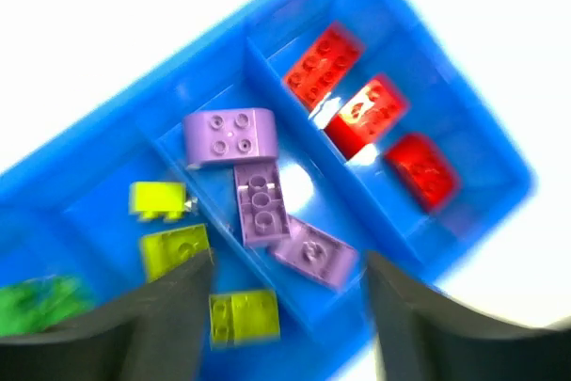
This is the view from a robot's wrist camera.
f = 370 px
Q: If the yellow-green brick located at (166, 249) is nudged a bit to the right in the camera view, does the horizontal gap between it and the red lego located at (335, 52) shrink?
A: Yes.
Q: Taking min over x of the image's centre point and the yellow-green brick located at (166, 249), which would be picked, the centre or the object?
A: The object.
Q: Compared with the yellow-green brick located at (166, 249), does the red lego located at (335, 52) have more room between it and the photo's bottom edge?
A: Yes.
